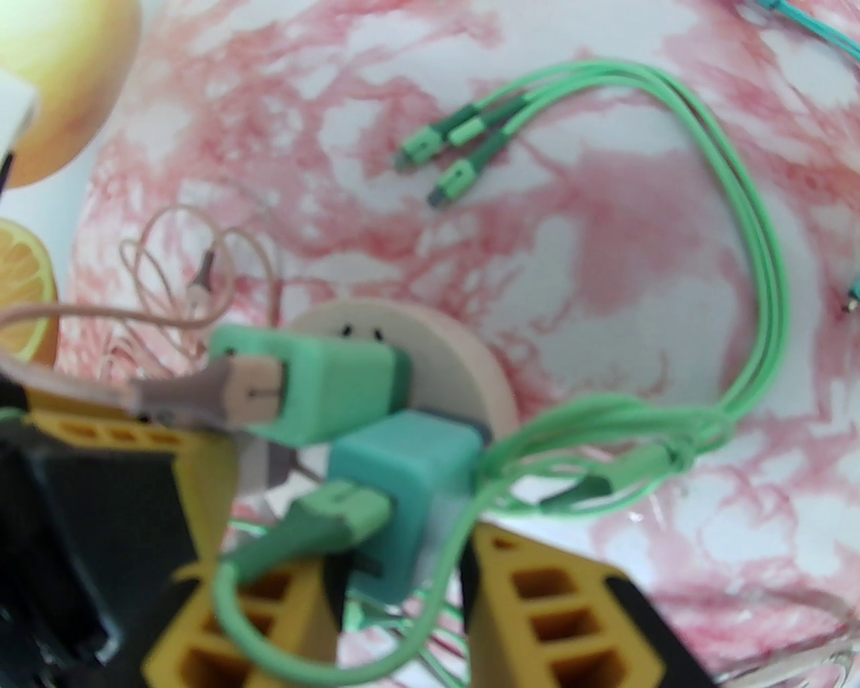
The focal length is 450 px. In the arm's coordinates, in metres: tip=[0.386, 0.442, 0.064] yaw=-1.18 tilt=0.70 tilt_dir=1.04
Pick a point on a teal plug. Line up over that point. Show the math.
Teal plug: pixel (404, 483)
Where the gripper would land: (413, 548)
Error right in the image ≈ -0.001 m
Error up in the image ≈ 0.017 m
Image right, in the arm's axes = (cos(yaw), sin(yaw)) = (cos(-1.18), sin(-1.18)) = (0.381, -0.925)
Image up, in the arm's axes = (-sin(yaw), cos(yaw)) = (0.925, 0.381)
Move = error right × image right + error up × image up = -0.001 × (0.381, -0.925) + 0.017 × (0.925, 0.381) = (0.015, 0.007) m
Goal = tip + move = (0.386, 0.442) + (0.015, 0.007) = (0.401, 0.449) m
Length of the move = √(0.015² + 0.007²) = 0.017 m
Lined up before moving (within 0.02 m)? 0.017 < 0.02, so yes
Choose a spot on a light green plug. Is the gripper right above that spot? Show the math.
Light green plug: pixel (322, 382)
Where the gripper would land: (413, 548)
Error right in the image ≈ -0.025 m
Error up in the image ≈ 0.036 m
Image right, in the arm's axes = (cos(yaw), sin(yaw)) = (cos(-1.18), sin(-1.18)) = (0.381, -0.925)
Image up, in the arm's axes = (-sin(yaw), cos(yaw)) = (0.925, 0.381)
Move = error right × image right + error up × image up = -0.025 × (0.381, -0.925) + 0.036 × (0.925, 0.381) = (0.024, 0.037) m
Goal = tip + move = (0.386, 0.442) + (0.024, 0.037) = (0.410, 0.479) m
Length of the move = √(0.024² + 0.037²) = 0.044 m
Lined up (within 0.02 m)? 0.044 ≥ 0.02, so no
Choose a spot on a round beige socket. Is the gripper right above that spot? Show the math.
Round beige socket: pixel (404, 335)
Where the gripper would land: (413, 548)
Error right in the image ≈ -0.021 m
Error up in the image ≈ 0.049 m
Image right, in the arm's axes = (cos(yaw), sin(yaw)) = (cos(-1.18), sin(-1.18)) = (0.381, -0.925)
Image up, in the arm's axes = (-sin(yaw), cos(yaw)) = (0.925, 0.381)
Move = error right × image right + error up × image up = -0.021 × (0.381, -0.925) + 0.049 × (0.925, 0.381) = (0.037, 0.038) m
Goal = tip + move = (0.386, 0.442) + (0.037, 0.038) = (0.423, 0.480) m
Length of the move = √(0.037² + 0.038²) = 0.053 m
Lined up (within 0.02 m)? 0.053 ≥ 0.02, so no
